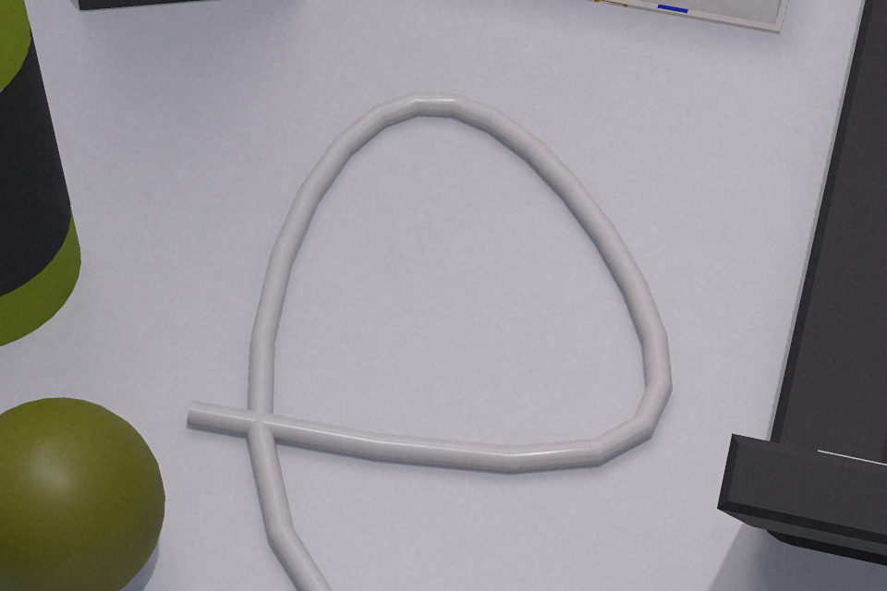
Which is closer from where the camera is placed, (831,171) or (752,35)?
(831,171)

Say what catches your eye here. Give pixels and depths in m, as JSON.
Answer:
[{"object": "ball", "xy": [75, 498], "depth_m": 0.373}]

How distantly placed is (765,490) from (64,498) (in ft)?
0.613

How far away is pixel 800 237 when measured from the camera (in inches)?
18.05

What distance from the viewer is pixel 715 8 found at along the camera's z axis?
0.503 meters

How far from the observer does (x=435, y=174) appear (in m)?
0.473

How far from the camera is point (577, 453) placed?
16.39 inches

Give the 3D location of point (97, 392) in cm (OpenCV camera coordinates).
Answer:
(-7.2, 2.0, 43.4)

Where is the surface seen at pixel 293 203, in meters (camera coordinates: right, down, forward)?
(-0.033, -0.020, 0.462)

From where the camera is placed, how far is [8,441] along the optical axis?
37.8 centimetres

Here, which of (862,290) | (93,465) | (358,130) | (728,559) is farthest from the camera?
(358,130)

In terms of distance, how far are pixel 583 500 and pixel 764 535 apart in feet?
0.118

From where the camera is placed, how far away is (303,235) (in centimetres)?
45.8

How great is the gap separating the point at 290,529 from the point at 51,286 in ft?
0.262

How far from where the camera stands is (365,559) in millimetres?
407

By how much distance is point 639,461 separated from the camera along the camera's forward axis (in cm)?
42.1

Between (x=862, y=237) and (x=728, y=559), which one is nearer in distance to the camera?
(x=728, y=559)

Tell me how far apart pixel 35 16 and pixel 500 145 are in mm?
121
